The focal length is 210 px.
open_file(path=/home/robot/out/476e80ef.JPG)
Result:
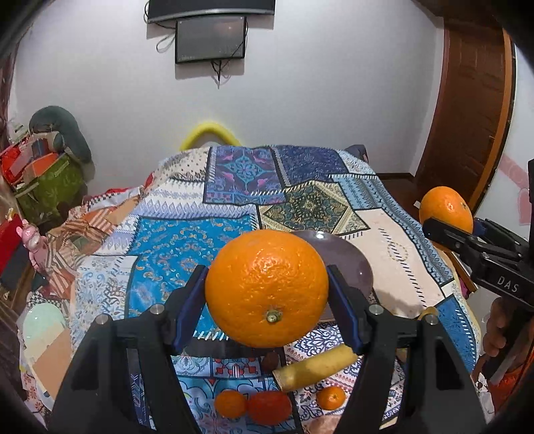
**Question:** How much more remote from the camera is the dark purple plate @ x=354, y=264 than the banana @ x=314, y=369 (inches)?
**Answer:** 5.8 inches

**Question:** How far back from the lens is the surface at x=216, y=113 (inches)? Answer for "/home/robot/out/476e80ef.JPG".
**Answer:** 44.4 inches

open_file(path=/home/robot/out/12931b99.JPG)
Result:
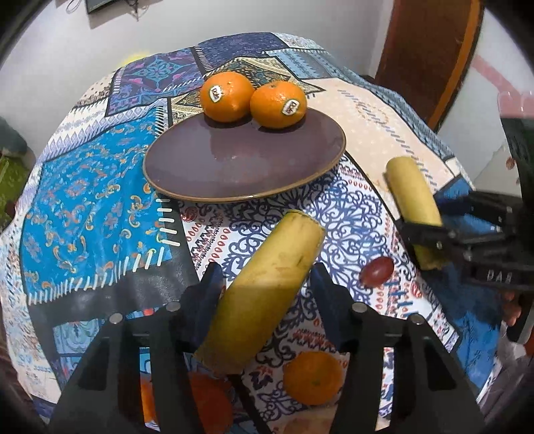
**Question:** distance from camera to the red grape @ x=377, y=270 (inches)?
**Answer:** 4.7 inches

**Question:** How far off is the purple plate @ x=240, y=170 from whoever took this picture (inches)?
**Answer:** 6.7 inches

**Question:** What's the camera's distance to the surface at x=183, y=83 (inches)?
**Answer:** 12.3 inches

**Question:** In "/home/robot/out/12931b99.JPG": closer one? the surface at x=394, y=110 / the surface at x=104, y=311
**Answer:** the surface at x=104, y=311

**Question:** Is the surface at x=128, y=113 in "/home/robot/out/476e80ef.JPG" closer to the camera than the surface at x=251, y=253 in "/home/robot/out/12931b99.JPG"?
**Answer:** no

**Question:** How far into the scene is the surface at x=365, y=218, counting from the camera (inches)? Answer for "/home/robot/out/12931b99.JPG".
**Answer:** 6.0 inches

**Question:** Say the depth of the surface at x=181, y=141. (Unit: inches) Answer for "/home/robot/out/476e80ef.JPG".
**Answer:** 46.2 inches

